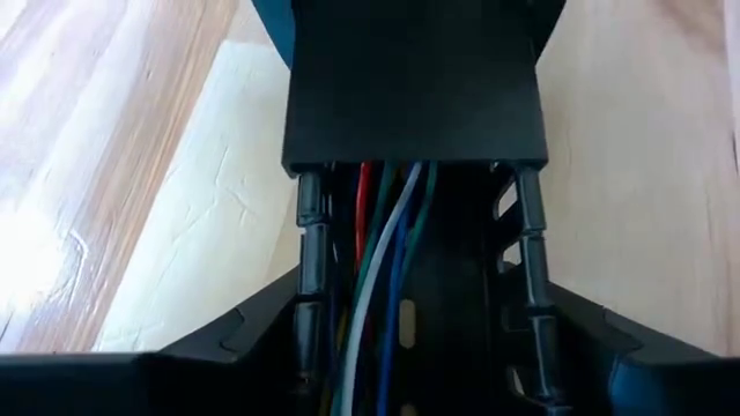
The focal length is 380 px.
[request] For alignment with the flat black cover seen at (417, 80), how should the TCP move sideways and vertically in the tool frame?
(A) 0.0 cm to the right, 5.4 cm up
(B) 0.0 cm to the right, 5.4 cm down
[reply] (A) 0.0 cm to the right, 5.4 cm up
[request] Estimate depth: the flat black cover seen at (417, 80).
(A) 4.8 cm
(B) 8.7 cm
[reply] (B) 8.7 cm
